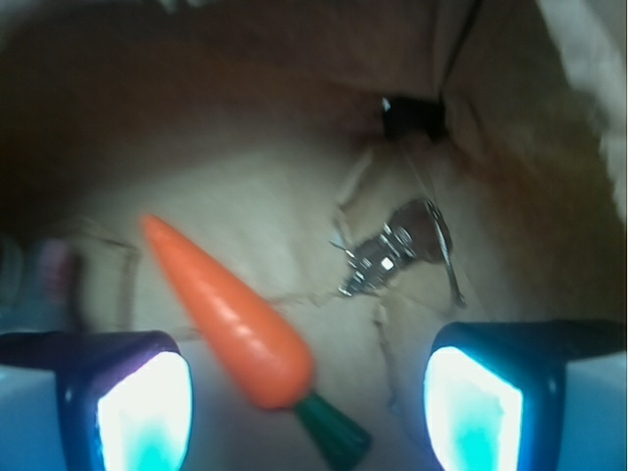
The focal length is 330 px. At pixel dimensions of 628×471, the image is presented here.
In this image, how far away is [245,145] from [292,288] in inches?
2.90

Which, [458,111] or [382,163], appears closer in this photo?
[458,111]

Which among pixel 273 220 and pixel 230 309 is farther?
pixel 273 220

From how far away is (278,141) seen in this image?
163 millimetres

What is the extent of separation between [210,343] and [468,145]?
13.7 cm

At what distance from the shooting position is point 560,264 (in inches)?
4.93

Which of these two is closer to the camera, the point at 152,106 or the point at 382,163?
the point at 152,106

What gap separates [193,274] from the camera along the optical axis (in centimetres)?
12.7

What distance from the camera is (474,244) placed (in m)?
0.157

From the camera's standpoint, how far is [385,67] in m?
0.113

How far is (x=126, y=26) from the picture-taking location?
3.72 inches

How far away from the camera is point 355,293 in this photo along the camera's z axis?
14.8cm

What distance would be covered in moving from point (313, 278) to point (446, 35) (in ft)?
0.339

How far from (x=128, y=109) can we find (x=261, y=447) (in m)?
0.145

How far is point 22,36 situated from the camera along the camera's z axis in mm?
81

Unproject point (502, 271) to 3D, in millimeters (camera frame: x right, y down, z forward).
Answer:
(97, 15, 150)

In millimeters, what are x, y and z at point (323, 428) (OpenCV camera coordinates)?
(9, 70, 118)

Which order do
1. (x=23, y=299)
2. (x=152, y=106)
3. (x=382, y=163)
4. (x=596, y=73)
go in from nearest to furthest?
(x=596, y=73) < (x=23, y=299) < (x=152, y=106) < (x=382, y=163)

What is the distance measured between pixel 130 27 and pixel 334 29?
0.064 m

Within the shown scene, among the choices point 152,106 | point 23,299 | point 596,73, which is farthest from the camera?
point 152,106

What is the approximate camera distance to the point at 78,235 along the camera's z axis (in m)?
0.136

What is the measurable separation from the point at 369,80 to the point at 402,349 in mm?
114

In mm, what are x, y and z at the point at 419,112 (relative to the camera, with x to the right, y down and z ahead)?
(59, -62, 155)
